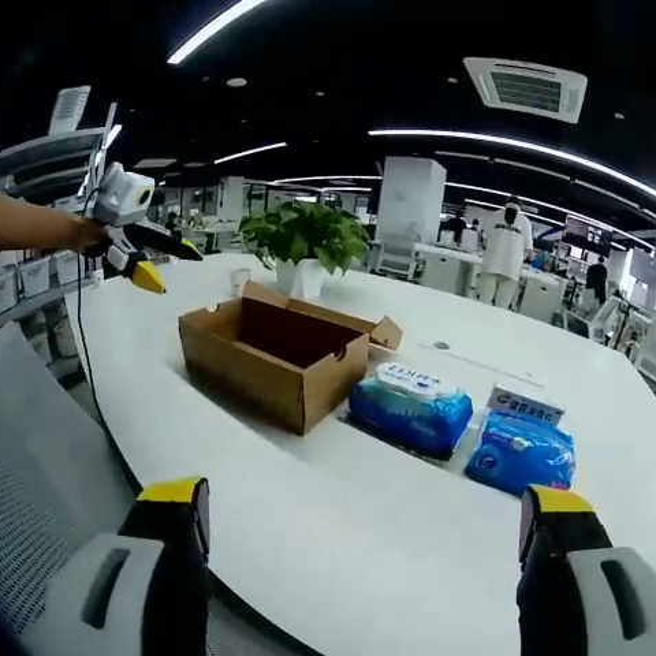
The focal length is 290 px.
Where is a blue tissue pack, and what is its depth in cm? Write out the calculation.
Position in the image: (410, 409)
Opposite edges: (354, 388), (464, 429)
Size in the image = √((464 − 354)² + (429 − 388)²) = 117 px
Physical size ≈ 14.8 cm
Depth = focal length × physical size ÷ size in the image = 290 × 14.8 ÷ 117 = 36.7 cm
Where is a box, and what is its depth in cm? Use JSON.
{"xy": [522, 399], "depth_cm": 36.3}
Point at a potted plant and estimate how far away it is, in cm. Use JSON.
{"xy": [304, 239], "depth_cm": 70.7}
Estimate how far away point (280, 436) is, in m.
0.334
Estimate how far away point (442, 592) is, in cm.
17.5
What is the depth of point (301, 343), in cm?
48.8
